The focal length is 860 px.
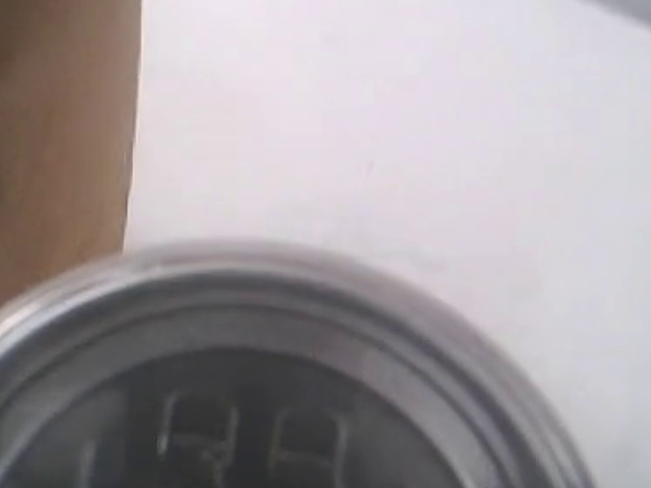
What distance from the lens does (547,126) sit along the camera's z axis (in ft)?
1.708

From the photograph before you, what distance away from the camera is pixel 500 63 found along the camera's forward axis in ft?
1.783

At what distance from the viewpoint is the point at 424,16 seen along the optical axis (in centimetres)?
55.7

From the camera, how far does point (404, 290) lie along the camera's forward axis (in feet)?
1.432

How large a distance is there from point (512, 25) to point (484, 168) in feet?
0.404

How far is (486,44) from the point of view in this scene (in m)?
0.551

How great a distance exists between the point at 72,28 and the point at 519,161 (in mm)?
344

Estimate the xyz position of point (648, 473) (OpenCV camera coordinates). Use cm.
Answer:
(14.6, 10.5, 41.2)

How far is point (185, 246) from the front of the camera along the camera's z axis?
428 mm

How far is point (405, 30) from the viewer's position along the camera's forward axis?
0.546 metres

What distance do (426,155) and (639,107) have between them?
14.4cm

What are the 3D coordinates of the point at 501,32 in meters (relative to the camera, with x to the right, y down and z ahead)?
(0.109, -0.133, 0.559)

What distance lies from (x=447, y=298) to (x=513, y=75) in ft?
0.559

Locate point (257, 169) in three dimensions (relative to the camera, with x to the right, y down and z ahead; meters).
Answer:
(-0.037, -0.040, 0.466)

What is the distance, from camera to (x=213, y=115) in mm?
482

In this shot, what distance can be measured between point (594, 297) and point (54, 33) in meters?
0.339

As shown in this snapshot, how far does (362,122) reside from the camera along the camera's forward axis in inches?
19.58

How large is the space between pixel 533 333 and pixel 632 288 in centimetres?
6.5
